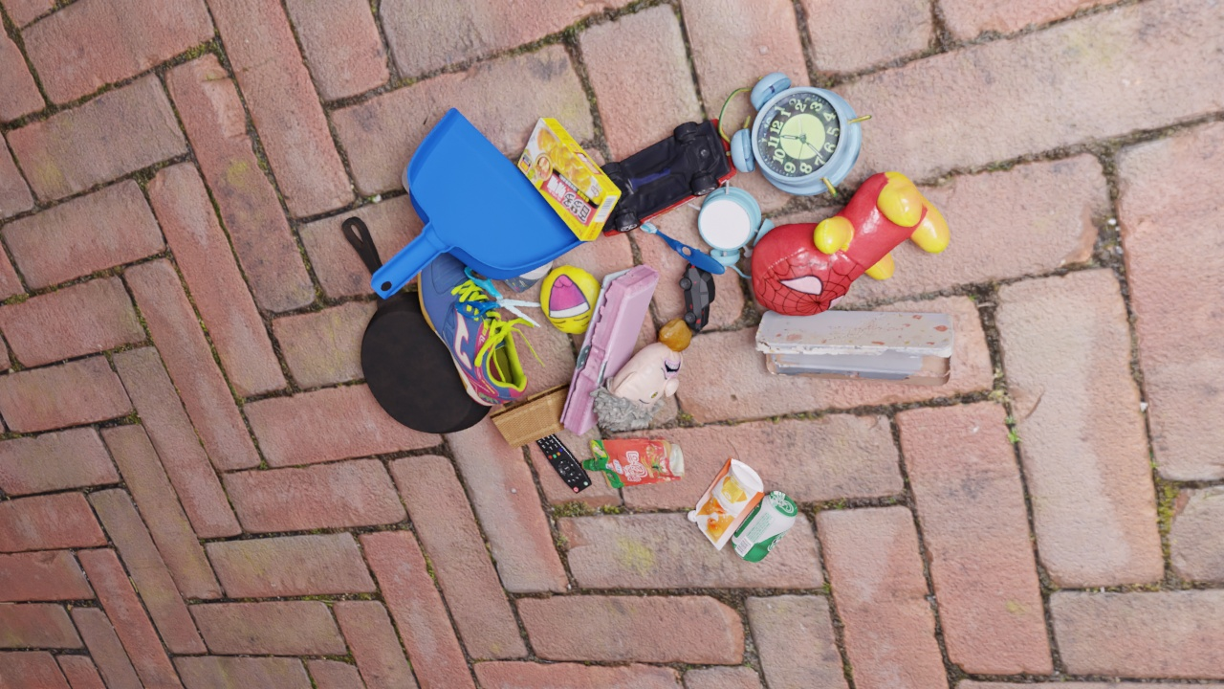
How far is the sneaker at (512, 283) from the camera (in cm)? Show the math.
Opposite edges: (401, 181), (549, 271)
Actual span parallel to the image plane ≈ 23.0 cm
Apparent span = √((549 - 401)² + (271 - 181)²) = 173 px
Focal length ≈ 880 px
Distance = focal length × actual span / apparent span = 880 × 23.0 / 173 = 117.0 cm
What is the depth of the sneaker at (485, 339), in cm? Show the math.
Opposite edges: (441, 254), (522, 394)
Actual span parallel to the image plane ≈ 22.1 cm
Apparent span = √((522 - 441)² + (394 - 254)²) = 162 px
Distance = focal length × actual span / apparent span = 880 × 22.1 / 162 = 120.0 cm
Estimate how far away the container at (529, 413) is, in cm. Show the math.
Opposite edges: (490, 418), (568, 386)
Actual span parallel to the image plane ≈ 11.9 cm
Apparent span = √((568 - 490)² + (418 - 386)²) = 84 px
Distance = focal length × actual span / apparent span = 880 × 11.9 / 84 = 124.7 cm
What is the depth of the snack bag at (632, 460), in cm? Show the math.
Opposite edges: (581, 464), (683, 460)
Actual span parallel to the image plane ≈ 14.4 cm
Apparent span = √((683 - 581)² + (464 - 460)²) = 102 px
Distance = focal length × actual span / apparent span = 880 × 14.4 / 102 = 124.2 cm
